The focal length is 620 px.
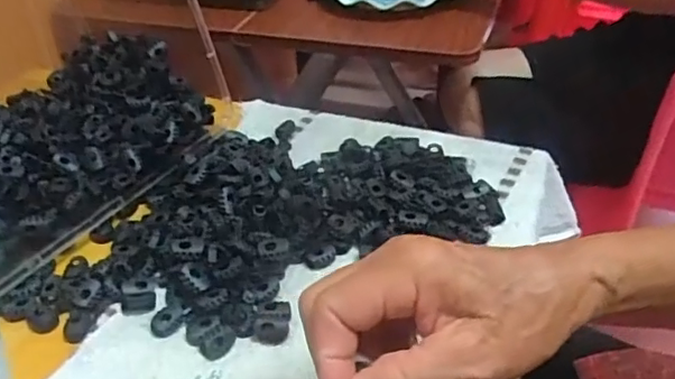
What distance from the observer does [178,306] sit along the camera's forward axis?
1.339 ft

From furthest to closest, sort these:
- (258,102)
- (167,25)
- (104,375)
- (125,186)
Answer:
(167,25), (258,102), (125,186), (104,375)

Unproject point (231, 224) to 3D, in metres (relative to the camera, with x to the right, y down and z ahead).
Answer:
(-0.076, 0.025, 0.444)

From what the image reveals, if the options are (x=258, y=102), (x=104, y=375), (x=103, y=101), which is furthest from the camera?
(x=258, y=102)

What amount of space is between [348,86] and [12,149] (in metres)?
1.15

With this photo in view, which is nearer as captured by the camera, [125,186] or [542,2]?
[125,186]

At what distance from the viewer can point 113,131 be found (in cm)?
52.8

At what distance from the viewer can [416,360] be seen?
257 mm

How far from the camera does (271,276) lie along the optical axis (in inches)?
16.94

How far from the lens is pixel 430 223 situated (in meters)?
0.46

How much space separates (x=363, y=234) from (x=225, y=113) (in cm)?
20.9

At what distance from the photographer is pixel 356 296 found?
265mm

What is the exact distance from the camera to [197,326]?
0.39 meters

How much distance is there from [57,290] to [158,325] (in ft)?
0.30

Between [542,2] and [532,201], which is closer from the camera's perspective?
[532,201]

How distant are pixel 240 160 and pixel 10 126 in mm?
199

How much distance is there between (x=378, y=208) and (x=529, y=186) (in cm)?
13.7

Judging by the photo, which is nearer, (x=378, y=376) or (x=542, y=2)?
(x=378, y=376)

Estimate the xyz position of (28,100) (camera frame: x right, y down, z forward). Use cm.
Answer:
(-27.5, -7.9, 54.2)

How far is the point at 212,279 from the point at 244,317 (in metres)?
0.03

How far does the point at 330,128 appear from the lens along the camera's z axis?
0.60 metres

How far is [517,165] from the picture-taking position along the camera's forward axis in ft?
1.77

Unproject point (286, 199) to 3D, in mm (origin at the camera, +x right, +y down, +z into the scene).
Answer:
(-38, 7, 461)
